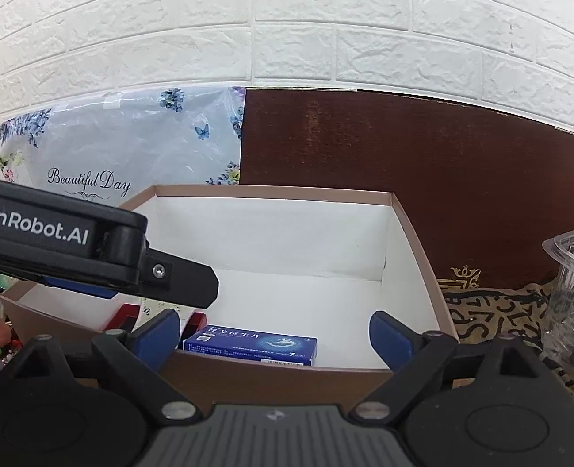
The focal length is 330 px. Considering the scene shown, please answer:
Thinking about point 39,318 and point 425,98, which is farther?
point 425,98

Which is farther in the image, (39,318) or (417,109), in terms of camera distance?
(417,109)

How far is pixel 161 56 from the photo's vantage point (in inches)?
14.56

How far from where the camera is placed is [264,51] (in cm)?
36.0

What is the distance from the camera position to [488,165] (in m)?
0.343

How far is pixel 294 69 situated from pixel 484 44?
0.841 feet

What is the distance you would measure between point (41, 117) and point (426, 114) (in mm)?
544

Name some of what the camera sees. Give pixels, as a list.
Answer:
- carton [249, 349]

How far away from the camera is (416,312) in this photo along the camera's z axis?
0.224 metres

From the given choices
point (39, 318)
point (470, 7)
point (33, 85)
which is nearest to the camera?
point (39, 318)

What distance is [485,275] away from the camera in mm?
391

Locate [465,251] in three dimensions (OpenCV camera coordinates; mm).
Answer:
(232, 22, 384)

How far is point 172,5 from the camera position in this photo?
34.2cm

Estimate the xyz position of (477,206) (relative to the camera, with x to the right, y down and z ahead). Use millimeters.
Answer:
(238, -34, 362)

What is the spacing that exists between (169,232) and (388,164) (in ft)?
0.911

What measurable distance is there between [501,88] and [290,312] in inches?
15.61

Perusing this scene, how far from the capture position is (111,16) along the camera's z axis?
34.7cm

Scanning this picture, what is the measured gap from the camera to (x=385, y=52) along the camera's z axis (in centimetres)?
34.6
